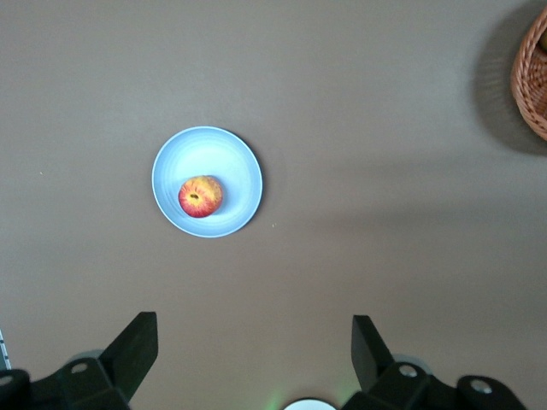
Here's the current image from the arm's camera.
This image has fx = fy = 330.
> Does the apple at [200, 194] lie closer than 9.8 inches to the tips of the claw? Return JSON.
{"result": false}
